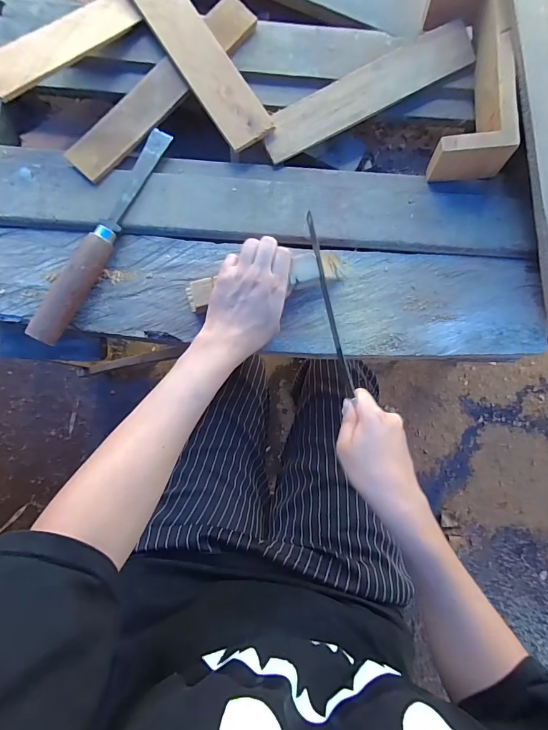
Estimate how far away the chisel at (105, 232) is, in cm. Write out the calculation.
Endpoints: (166, 134), (38, 341)
True size ≈ 26.3 cm
Apparent size = √((166 - 38)² + (341 - 134)²) = 243 px
Focal length ≈ 380 px
Distance from the camera = focal length · true size / apparent size = 380 · 26.3 / 243 = 41.1 cm
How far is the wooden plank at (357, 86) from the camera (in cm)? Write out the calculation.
Endpoints: (265, 144), (469, 37)
True size ≈ 26.7 cm
Apparent size = √((469 - 265)² + (144 - 37)²) = 230 px
Distance from the camera = focal length · true size / apparent size = 380 · 26.7 / 230 = 44.1 cm
